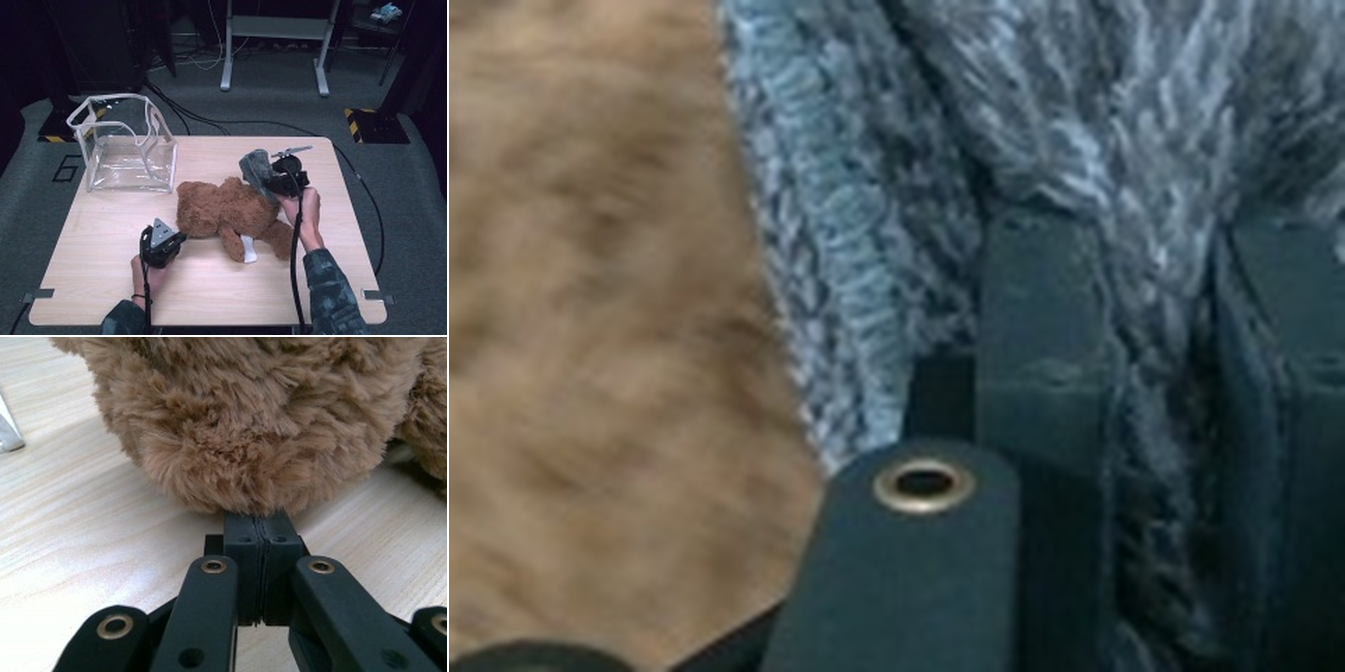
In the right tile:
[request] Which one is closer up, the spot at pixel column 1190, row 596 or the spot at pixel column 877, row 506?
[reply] The spot at pixel column 877, row 506
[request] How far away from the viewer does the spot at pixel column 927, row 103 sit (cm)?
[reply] 10.1 cm
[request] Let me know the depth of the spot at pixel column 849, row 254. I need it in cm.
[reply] 9.6 cm
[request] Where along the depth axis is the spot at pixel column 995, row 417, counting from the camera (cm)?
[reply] 7.8 cm
